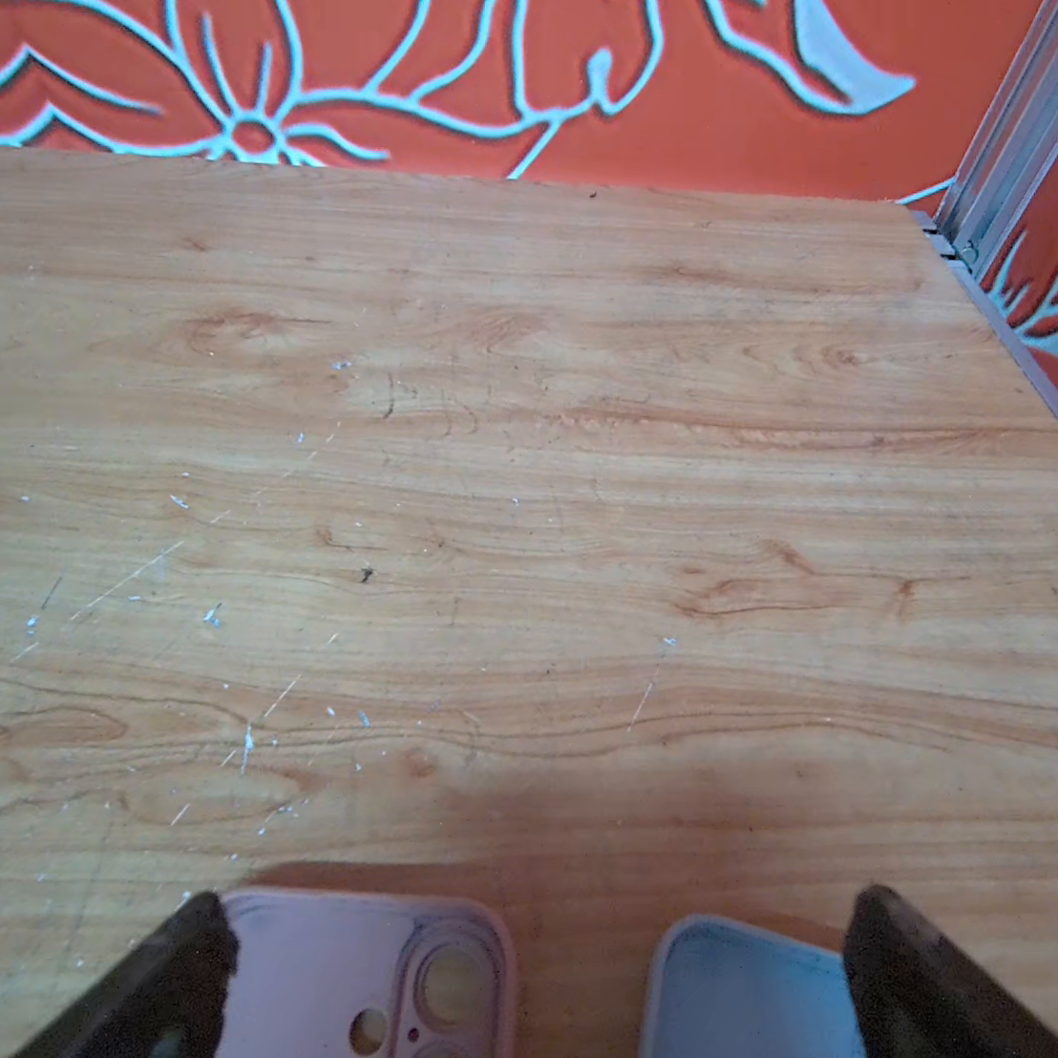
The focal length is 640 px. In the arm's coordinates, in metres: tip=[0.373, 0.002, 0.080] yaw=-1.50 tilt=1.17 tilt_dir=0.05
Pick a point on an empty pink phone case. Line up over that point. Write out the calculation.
Empty pink phone case: pixel (360, 1013)
Where the gripper would land: (523, 993)
Offset right in the picture ≈ -0.035 m
Offset up in the picture ≈ -0.003 m
Picture right, in the arm's axes = (cos(yaw), sin(yaw)) = (cos(-1.50), sin(-1.50)) = (0.071, -0.997)
Picture up, in the arm's axes = (-sin(yaw), cos(yaw)) = (0.997, 0.071)
Move = offset right · picture right + offset up · picture up = -0.035 · (0.071, -0.997) + (-0.003) · (0.997, 0.071) = (-0.005, 0.035) m
Goal = tip + move = (0.373, 0.002) + (-0.005, 0.035) = (0.368, 0.037) m
Length of the move = √((-0.005)² + 0.035²) = 0.035 m
Lined up before moving (within 0.02 m)? 0.035 ≥ 0.02, so no
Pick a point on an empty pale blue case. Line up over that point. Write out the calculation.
Empty pale blue case: pixel (737, 1032)
Where the gripper would land: (523, 993)
Offset right in the picture ≈ 0.048 m
Offset up in the picture ≈ -0.006 m
Picture right, in the arm's axes = (cos(yaw), sin(yaw)) = (cos(-1.50), sin(-1.50)) = (0.071, -0.997)
Picture up, in the arm's axes = (-sin(yaw), cos(yaw)) = (0.997, 0.071)
Move = offset right · picture right + offset up · picture up = 0.048 · (0.071, -0.997) + (-0.006) · (0.997, 0.071) = (-0.003, -0.048) m
Goal = tip + move = (0.373, 0.002) + (-0.003, -0.048) = (0.370, -0.046) m
Length of the move = √((-0.003)² + (-0.048)²) = 0.048 m
Lined up before moving (within 0.02 m)? 0.048 ≥ 0.02, so no
